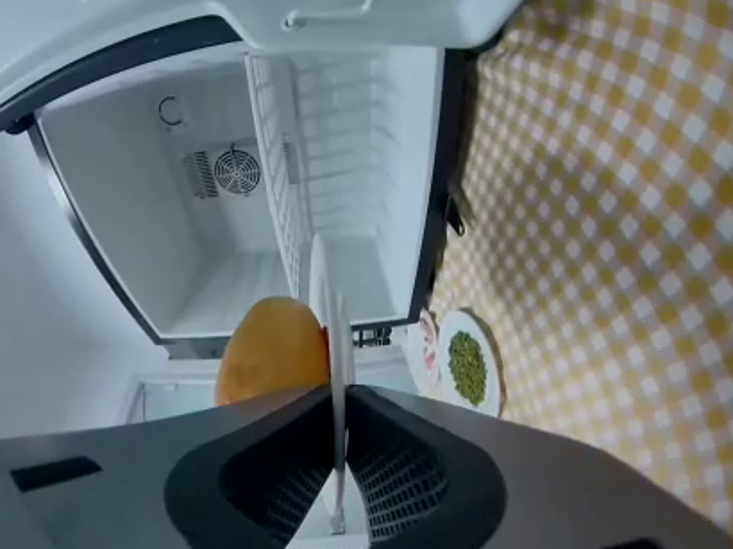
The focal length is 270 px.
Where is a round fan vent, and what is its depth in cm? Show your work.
Pixel: (238, 172)
Endpoints: (221, 155), (254, 188)
Apparent span = sqrt((254 - 221)**2 + (188 - 155)**2) = 47 px
True span ~ 8.2 cm
Distance from the camera = focal length * true span / apparent span = 270 * 8.2 / 47 = 47.1 cm
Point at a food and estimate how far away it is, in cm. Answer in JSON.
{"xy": [465, 356], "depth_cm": 31.4}
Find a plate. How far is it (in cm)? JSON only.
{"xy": [456, 320], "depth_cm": 33.3}
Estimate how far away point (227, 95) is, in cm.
37.2
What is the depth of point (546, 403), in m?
0.180
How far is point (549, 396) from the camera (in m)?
0.177
